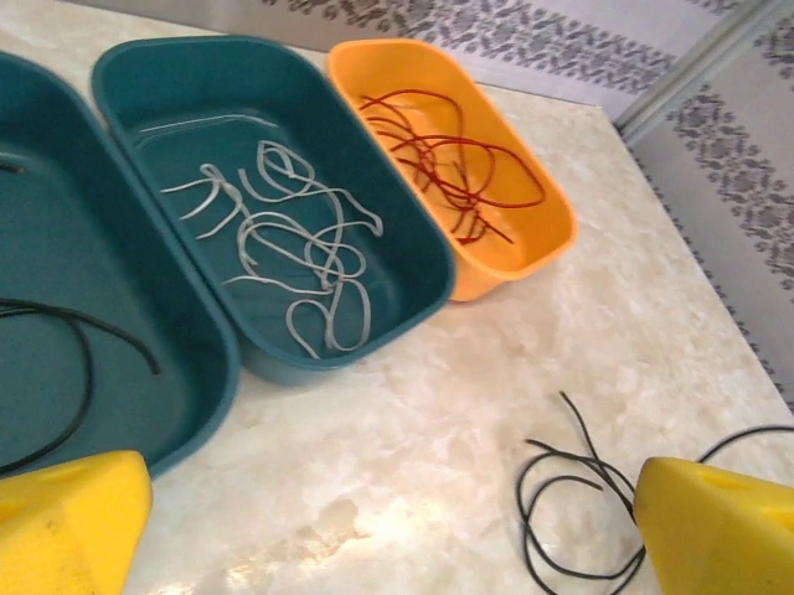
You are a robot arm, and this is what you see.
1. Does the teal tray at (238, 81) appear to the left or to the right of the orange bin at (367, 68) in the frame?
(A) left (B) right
A
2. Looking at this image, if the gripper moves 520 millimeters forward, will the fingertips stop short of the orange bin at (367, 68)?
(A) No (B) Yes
A
